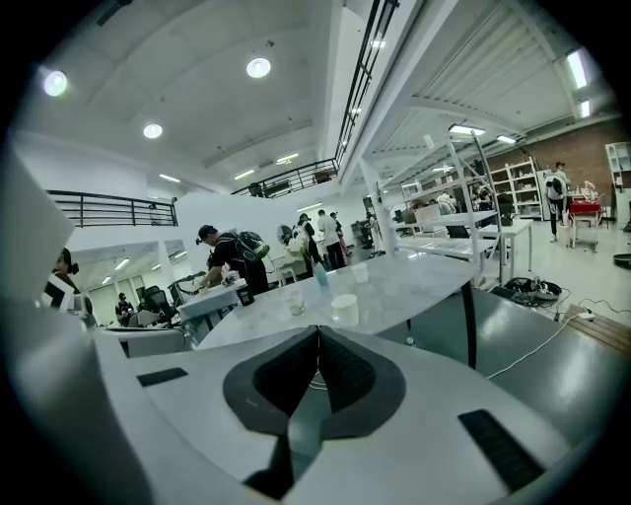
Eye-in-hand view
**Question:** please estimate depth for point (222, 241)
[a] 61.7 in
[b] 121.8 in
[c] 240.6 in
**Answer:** a

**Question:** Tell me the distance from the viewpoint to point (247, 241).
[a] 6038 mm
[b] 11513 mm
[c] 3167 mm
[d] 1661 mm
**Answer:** d

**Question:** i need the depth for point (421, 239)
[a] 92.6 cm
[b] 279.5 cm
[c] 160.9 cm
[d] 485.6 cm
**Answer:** b

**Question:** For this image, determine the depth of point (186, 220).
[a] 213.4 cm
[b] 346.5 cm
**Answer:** b

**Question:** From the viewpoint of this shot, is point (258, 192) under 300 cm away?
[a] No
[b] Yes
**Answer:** a

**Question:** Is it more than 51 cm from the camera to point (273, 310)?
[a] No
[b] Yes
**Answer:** b

